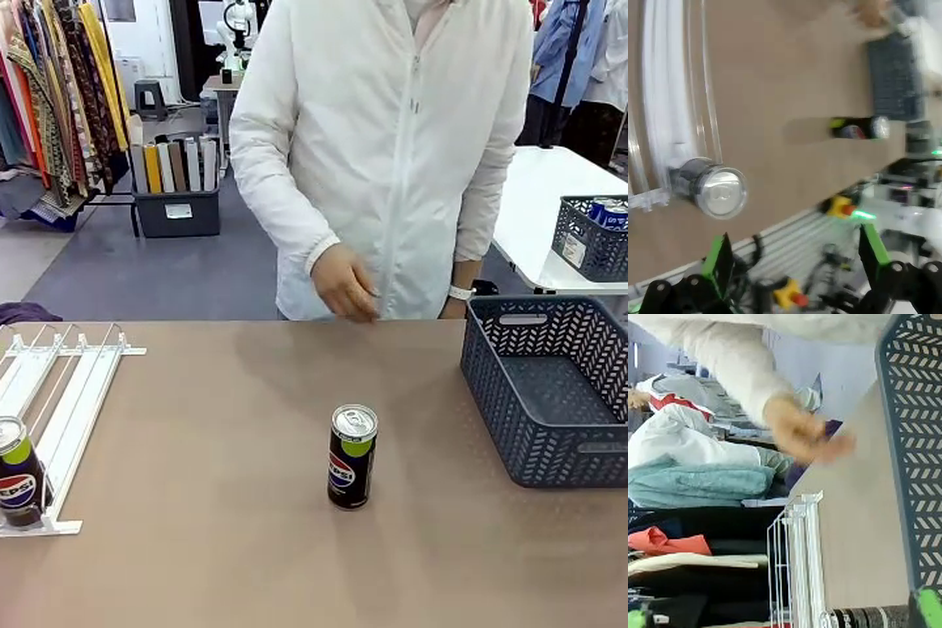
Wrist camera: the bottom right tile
Prompt: which is deeper point <648, 502> or point <892, 577>
Response: point <648, 502>

Prompt: Compare point <839, 318> with point <898, 371>: which one is closer to the camera?
Response: point <898, 371>

Prompt: Which sits closer to the camera, point <904, 483> or point <713, 615>, in this frame?
Response: point <904, 483>

